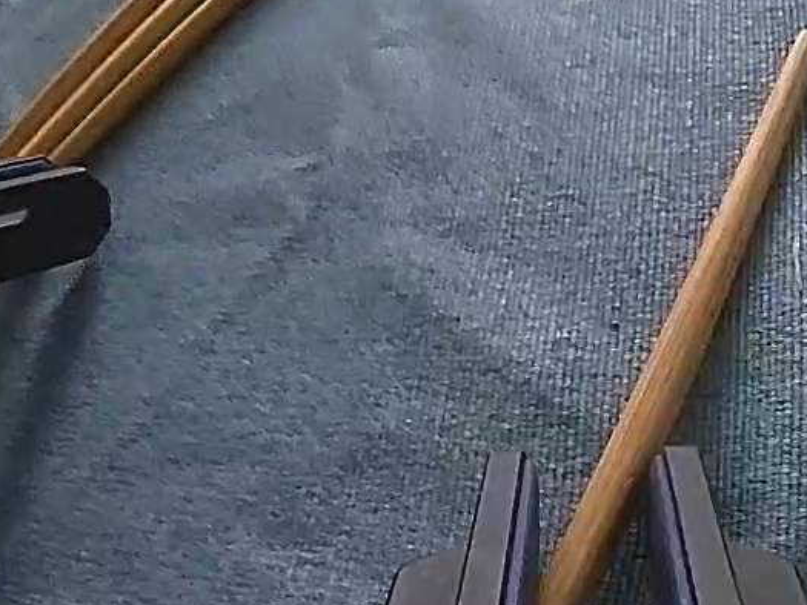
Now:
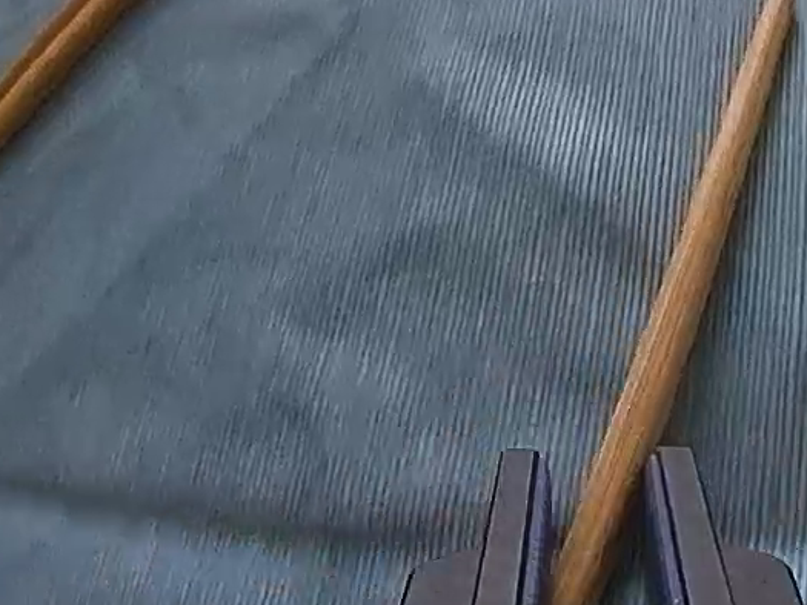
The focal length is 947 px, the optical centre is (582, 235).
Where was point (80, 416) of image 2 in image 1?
out of view
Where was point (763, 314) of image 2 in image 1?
[747, 514]
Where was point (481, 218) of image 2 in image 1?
[449, 417]
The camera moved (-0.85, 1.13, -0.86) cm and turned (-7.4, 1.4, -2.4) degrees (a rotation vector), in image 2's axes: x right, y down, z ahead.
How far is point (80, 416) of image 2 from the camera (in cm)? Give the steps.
Match in image 1: out of view, so can't triangulate
Estimated depth: about 15.2 cm
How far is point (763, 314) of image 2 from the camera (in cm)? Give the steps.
Match in image 1: (747, 514)
Lens distortion: too large to triangulate
Estimated depth: about 13.9 cm
